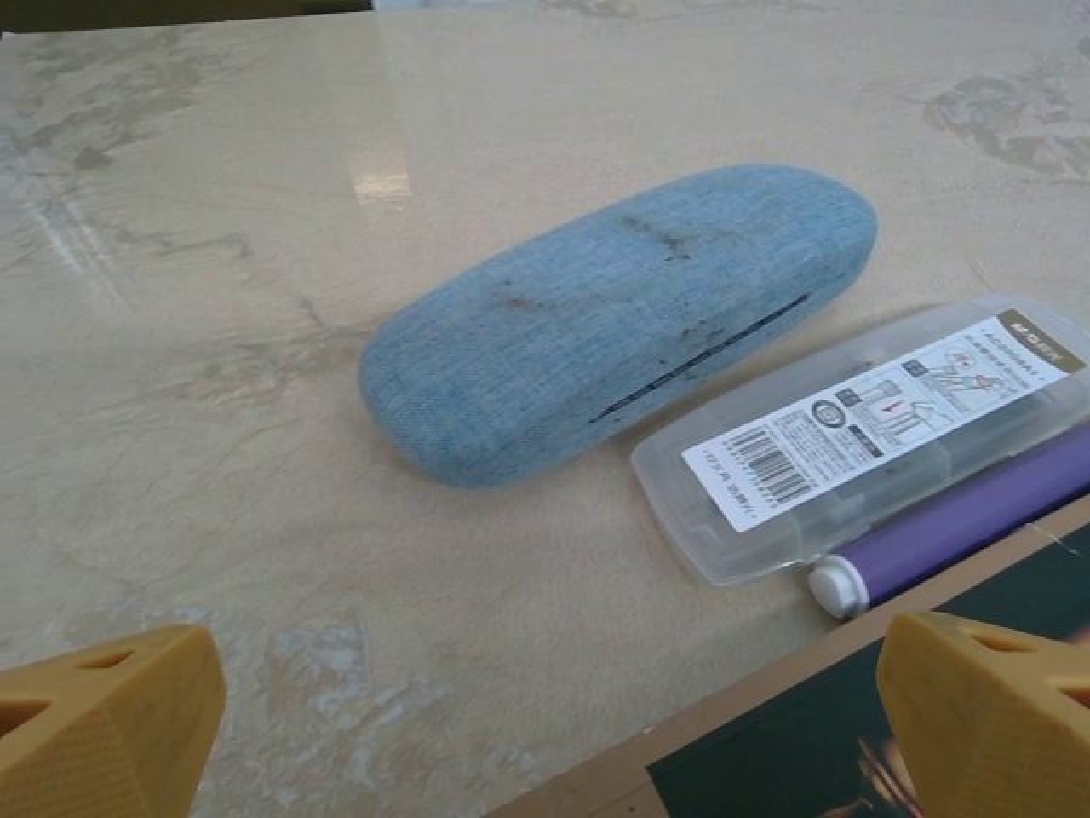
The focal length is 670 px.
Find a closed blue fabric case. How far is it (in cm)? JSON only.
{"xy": [622, 316], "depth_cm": 16.3}
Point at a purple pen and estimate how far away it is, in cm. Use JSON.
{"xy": [963, 520], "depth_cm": 15.2}
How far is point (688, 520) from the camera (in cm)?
15.5
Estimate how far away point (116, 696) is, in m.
0.073
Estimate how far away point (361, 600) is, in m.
0.161
